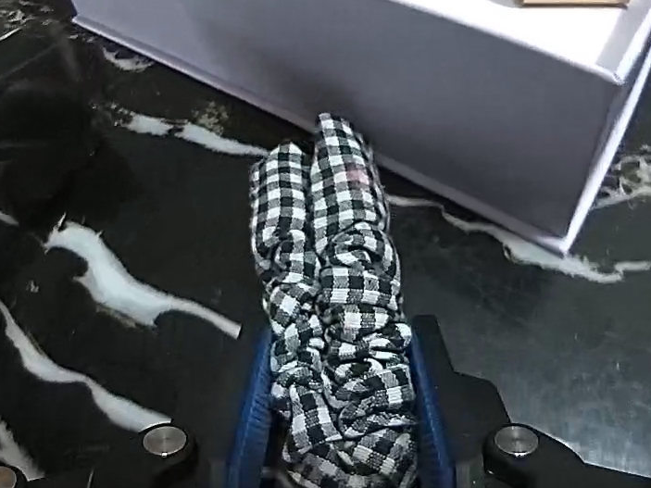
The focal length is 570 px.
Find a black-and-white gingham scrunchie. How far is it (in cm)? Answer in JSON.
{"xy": [334, 290], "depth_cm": 11.3}
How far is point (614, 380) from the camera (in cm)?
12.0
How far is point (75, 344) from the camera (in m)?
0.141
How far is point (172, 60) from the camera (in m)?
0.201
